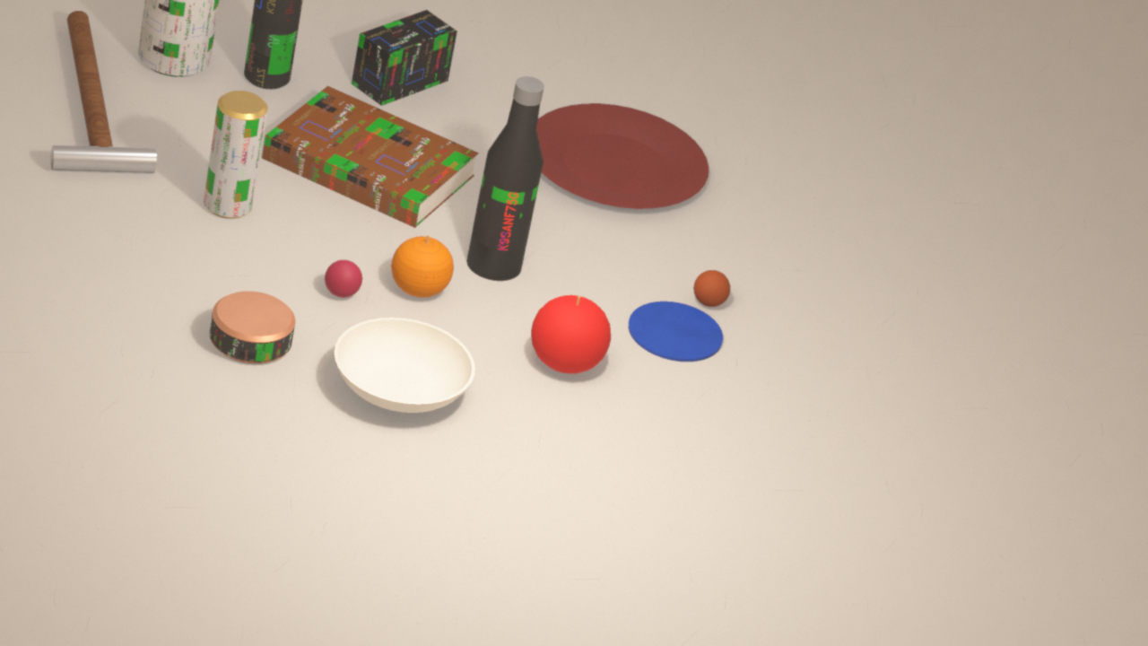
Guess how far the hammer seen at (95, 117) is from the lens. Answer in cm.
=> 415
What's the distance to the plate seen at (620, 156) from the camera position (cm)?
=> 430
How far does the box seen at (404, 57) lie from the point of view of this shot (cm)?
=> 429
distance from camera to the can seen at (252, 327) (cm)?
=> 387
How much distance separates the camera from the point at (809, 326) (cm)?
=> 411
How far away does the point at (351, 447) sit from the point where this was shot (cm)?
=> 380
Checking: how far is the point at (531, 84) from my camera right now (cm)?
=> 396
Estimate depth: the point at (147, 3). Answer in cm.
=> 425
